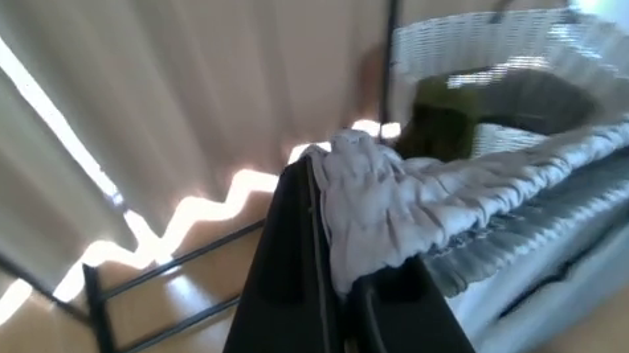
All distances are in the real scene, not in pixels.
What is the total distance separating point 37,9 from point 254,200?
68.1cm

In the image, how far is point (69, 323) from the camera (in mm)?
1003

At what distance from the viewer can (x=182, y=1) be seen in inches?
29.10

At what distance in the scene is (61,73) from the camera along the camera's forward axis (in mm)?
705

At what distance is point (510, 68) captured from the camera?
954 mm

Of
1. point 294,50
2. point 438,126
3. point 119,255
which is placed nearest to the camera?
point 438,126

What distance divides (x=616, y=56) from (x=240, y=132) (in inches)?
30.71

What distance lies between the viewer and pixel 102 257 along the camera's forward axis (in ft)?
3.606

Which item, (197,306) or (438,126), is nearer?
(438,126)

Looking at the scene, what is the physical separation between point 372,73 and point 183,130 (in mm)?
486

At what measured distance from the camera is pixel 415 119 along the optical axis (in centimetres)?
72.8

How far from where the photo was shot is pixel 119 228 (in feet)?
3.369

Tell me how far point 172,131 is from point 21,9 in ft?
1.147

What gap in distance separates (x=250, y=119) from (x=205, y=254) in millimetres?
374

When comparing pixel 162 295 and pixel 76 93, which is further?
pixel 162 295

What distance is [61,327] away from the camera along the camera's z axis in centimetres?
99.7

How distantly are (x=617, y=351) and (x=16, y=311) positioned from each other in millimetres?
1393

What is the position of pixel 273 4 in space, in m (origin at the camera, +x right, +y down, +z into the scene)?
(-0.079, -0.324, 0.823)

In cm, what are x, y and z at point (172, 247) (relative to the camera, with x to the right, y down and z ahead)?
(-37.3, 18.7, 111.2)

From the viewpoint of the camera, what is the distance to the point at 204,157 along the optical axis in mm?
999

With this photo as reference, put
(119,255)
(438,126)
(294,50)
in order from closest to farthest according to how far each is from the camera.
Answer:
1. (438,126)
2. (294,50)
3. (119,255)

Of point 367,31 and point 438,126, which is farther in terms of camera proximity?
point 367,31

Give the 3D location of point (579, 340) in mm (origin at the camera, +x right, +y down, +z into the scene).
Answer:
(573, 357, 954)
